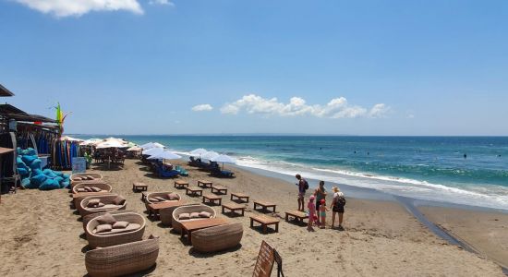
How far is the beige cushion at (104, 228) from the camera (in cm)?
729.3
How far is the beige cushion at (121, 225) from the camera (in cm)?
748.8
